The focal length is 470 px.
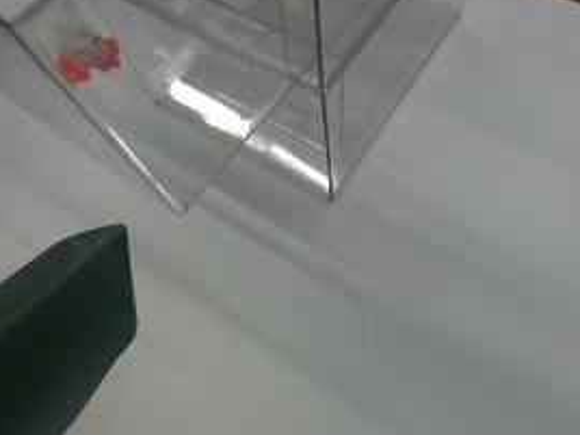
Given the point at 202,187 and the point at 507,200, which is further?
the point at 202,187

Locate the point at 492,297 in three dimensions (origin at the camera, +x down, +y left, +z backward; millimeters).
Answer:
(46, -117, -266)

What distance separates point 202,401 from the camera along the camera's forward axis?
0.264 metres

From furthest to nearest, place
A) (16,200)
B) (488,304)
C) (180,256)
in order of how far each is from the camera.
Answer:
(16,200) > (180,256) > (488,304)

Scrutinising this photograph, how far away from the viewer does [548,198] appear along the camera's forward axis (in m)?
0.285

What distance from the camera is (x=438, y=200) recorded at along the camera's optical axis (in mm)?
293

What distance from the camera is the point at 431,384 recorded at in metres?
0.253

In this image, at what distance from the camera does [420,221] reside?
29.0cm

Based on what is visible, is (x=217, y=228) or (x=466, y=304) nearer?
(x=466, y=304)

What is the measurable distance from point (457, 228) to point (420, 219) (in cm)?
2.3

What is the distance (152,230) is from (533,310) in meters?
0.237

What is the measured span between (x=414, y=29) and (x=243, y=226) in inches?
6.79

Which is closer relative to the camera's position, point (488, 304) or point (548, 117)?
point (488, 304)

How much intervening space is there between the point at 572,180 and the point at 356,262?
0.487ft

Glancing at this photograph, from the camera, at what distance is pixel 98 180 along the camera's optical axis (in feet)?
1.101

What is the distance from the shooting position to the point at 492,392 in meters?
0.247

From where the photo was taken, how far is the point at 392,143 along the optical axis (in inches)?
12.33

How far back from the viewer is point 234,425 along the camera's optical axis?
0.257m

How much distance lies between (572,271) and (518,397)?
0.264 ft

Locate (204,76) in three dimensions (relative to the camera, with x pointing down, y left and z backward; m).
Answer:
(-0.106, 0.064, -0.357)

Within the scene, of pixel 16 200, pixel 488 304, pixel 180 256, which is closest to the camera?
pixel 488 304

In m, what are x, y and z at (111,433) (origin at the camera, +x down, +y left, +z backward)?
(0.118, 0.097, -0.263)

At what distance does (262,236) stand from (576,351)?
7.54 inches
